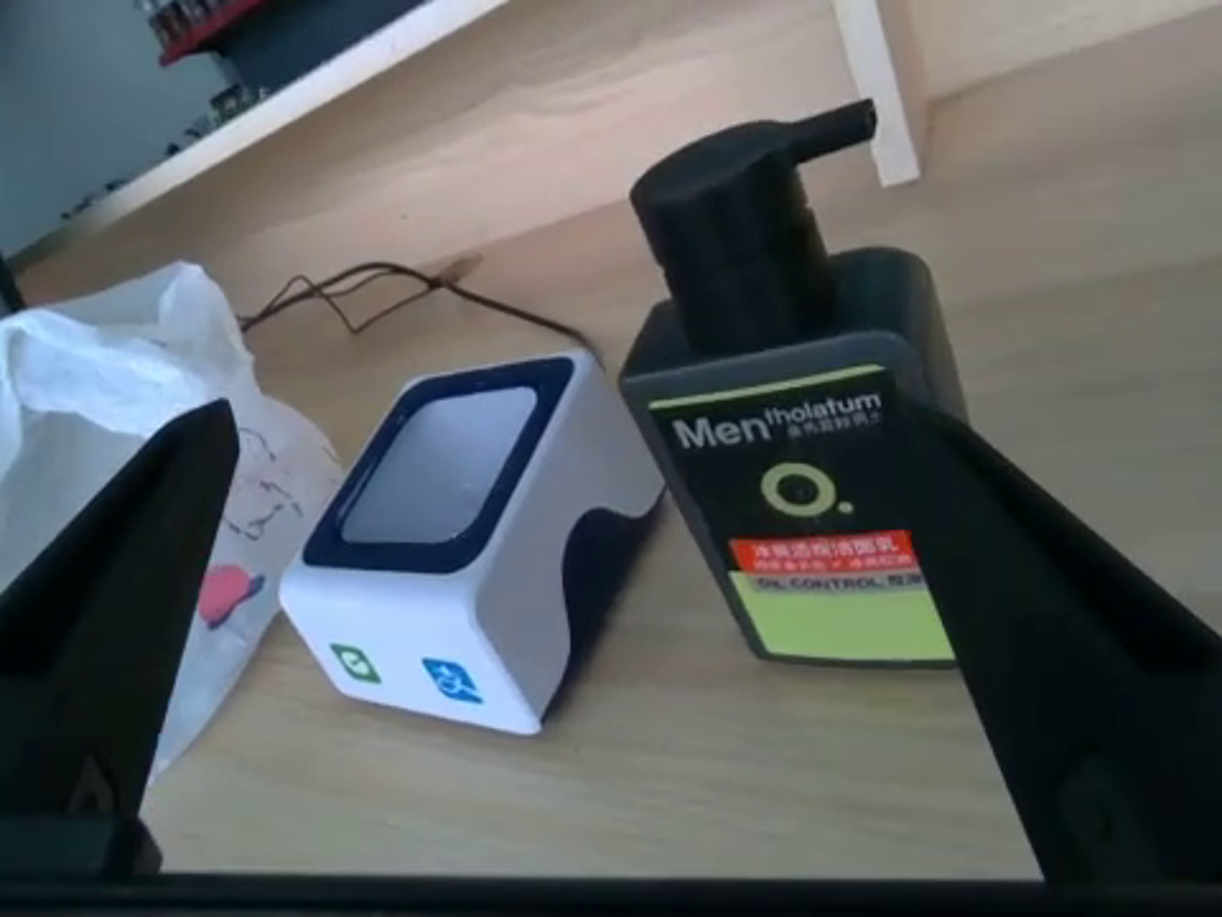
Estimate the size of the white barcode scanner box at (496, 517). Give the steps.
Actual size ~ 13.3 cm
Opposite edges: (381, 701), (594, 362)
Size in the image = sqrt((594 - 381)**2 + (701 - 362)**2) = 400 px
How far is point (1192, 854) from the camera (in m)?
0.066
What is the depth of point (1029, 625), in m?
0.088
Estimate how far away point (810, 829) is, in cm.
19.0
